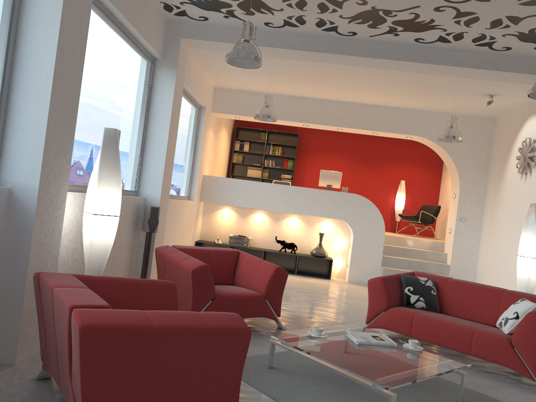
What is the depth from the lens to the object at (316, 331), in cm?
379.5
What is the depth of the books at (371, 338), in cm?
386.9
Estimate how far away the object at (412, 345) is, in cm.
377.8
